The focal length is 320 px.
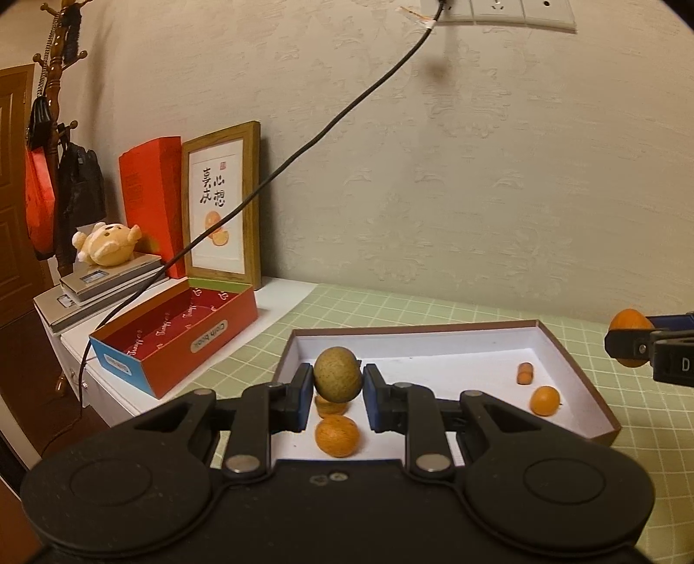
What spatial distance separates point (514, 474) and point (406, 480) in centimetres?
2.3

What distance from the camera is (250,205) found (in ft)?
1.969

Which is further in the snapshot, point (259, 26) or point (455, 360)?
point (259, 26)

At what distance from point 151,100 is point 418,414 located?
106.5cm

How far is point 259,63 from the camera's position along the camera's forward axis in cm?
53.9

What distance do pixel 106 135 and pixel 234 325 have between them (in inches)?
42.92

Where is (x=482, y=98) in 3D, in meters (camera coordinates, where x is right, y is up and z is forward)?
(0.223, 0.304, 0.402)

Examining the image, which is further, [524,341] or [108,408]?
[108,408]

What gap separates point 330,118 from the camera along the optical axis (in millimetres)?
531

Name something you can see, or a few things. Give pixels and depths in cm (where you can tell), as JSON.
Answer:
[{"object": "brown-green fruit", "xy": [337, 380], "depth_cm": 13.9}, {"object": "stub", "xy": [331, 407]}, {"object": "outlet", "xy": [503, 13]}, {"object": "orange", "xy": [628, 322]}, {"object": "white tray", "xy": [433, 342], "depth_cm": 39.3}]

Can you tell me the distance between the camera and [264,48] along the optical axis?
1.710ft

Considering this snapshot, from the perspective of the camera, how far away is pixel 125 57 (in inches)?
28.24

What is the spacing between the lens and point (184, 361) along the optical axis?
38.3 centimetres

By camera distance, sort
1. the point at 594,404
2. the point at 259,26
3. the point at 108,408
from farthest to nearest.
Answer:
1. the point at 259,26
2. the point at 108,408
3. the point at 594,404

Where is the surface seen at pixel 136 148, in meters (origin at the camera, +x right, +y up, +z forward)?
(-0.534, 0.380, 0.666)

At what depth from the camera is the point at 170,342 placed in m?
0.362

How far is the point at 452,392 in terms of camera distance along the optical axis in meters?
0.334

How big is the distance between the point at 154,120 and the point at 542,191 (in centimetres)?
99.7
